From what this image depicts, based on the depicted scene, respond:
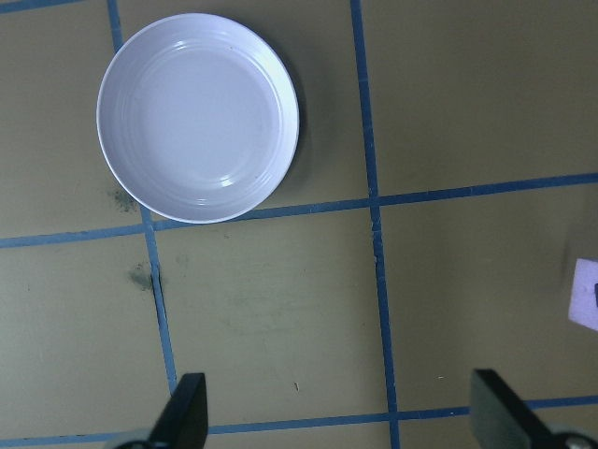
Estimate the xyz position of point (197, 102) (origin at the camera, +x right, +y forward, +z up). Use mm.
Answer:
(-107, 435, 120)

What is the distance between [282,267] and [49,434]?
0.343 meters

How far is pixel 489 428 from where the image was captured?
0.427ft

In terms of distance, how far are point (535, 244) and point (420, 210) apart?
0.122m

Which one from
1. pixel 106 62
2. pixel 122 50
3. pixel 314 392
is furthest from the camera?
pixel 314 392

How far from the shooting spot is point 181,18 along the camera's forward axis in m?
0.406

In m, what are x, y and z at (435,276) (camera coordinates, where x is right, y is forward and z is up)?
(0.137, 0.451, -0.057)

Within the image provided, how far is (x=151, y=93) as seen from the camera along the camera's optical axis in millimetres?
434

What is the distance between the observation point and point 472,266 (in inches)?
17.61

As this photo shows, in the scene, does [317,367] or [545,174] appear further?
[317,367]

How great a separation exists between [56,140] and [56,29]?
0.112 metres

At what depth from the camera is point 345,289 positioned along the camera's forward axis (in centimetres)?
45.8

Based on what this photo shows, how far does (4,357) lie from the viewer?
490 millimetres

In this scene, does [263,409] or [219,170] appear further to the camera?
[263,409]

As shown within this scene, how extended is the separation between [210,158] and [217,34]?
0.120 metres

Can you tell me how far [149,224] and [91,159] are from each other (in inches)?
3.54

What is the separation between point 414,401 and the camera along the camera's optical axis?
471 millimetres

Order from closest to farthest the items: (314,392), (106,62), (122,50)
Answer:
1. (122,50)
2. (106,62)
3. (314,392)

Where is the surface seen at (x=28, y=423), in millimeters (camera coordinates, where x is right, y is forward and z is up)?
(-322, 500, -235)

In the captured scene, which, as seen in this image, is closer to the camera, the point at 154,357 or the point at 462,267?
the point at 462,267

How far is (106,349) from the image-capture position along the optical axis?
48.2cm

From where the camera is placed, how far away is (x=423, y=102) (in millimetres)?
428

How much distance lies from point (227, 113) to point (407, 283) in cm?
25.5
